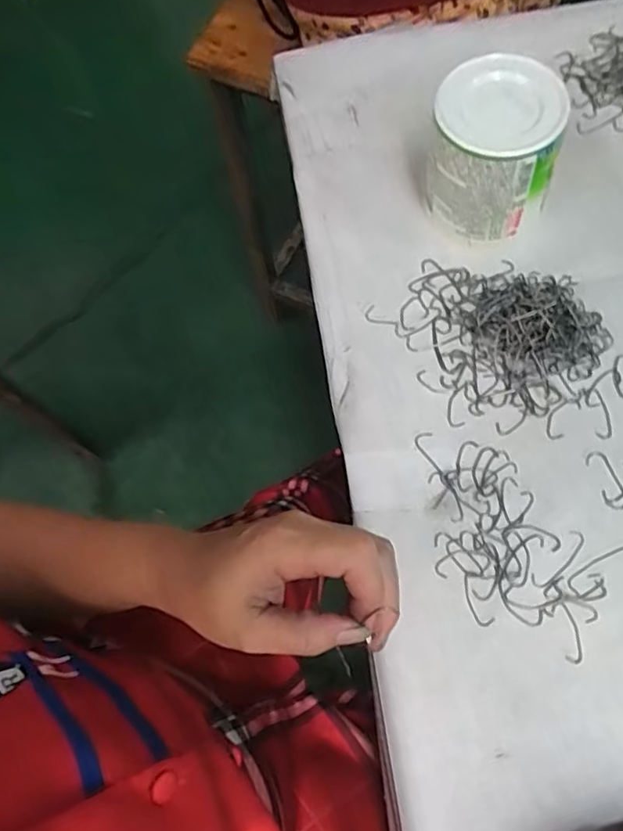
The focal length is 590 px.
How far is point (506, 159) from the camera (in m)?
0.404
